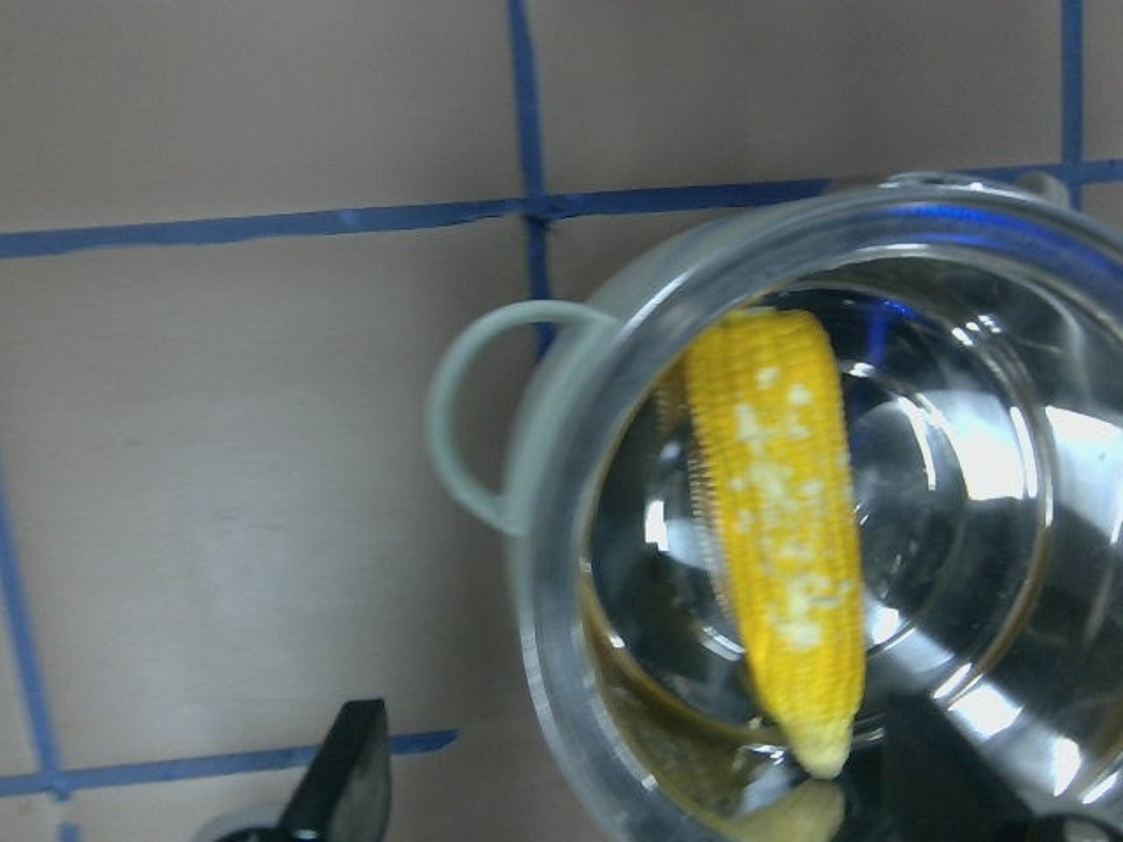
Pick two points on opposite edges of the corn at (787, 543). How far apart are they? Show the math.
Physical size ≈ 5.3 cm
Opposite edges: (725, 555), (856, 531)
Size in the image = sqrt((856 - 725)^2 + (555 - 531)^2) = 133 px
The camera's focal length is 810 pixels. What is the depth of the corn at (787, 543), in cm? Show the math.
Distance from the camera = focal length * physical size / size in the image = 810 * 5.3 / 133 = 32.3 cm
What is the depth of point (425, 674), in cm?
39.9
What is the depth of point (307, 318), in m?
0.373
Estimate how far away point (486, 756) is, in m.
0.407
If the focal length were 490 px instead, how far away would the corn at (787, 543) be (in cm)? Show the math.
Distance from the camera = focal length * physical size / size in the image = 490 * 5.3 / 133 = 19.5 cm
